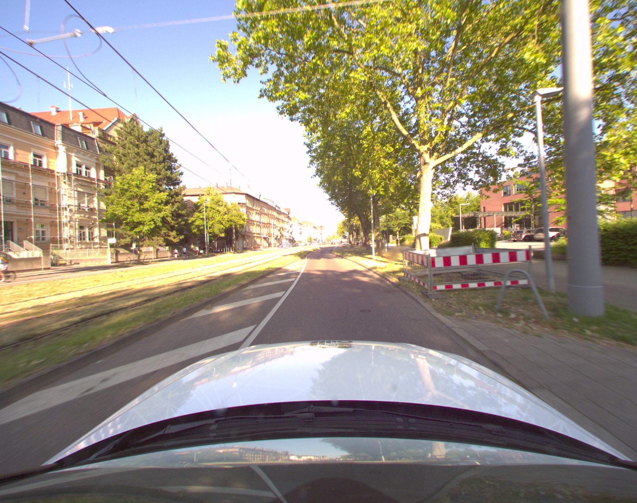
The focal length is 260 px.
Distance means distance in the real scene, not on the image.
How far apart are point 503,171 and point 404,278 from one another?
11.0 m

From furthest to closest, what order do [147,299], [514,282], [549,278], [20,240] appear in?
1. [20,240]
2. [147,299]
3. [514,282]
4. [549,278]

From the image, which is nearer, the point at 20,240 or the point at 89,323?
the point at 89,323

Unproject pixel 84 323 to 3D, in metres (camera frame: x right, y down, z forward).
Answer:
(-5.04, 1.53, 5.92)

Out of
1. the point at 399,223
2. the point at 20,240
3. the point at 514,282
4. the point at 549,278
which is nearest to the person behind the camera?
the point at 549,278

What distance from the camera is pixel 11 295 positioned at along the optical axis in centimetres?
1080

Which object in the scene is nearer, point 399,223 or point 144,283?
point 144,283

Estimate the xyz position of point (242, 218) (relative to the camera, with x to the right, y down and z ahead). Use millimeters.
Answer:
(-15931, -7022, 55988)

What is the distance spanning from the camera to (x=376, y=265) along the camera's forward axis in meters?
15.2

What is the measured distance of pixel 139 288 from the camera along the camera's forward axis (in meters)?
10.6

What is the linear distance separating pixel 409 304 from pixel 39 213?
146 ft

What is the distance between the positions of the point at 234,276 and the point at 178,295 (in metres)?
4.24

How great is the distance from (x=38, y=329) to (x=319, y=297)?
5.97m

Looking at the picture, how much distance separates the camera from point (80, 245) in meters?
36.6

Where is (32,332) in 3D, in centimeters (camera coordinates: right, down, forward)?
(-551, 153, 534)

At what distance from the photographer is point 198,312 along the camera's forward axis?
6.24m

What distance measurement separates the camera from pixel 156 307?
6812mm

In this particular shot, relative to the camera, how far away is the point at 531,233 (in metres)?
32.6

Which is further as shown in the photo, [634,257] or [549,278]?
[634,257]

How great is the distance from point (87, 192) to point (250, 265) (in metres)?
33.4

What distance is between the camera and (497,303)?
5.07 metres

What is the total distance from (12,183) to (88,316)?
37247 mm

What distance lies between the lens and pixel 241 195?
73499mm
